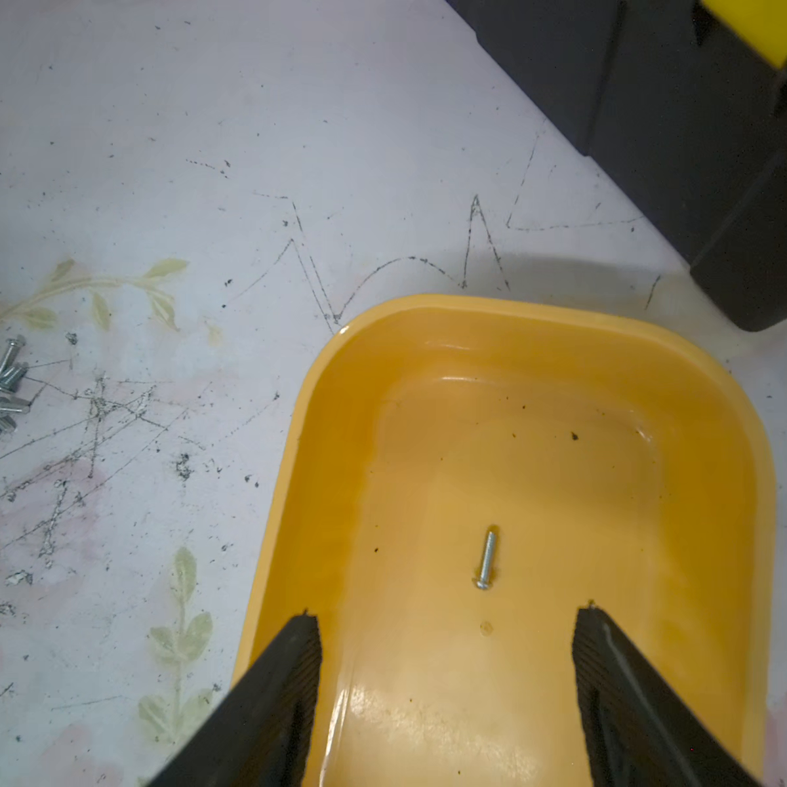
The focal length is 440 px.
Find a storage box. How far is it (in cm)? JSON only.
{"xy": [535, 437], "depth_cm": 21.3}
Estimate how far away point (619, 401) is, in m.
0.205
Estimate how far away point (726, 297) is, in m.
0.198
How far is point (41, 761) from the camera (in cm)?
22.6
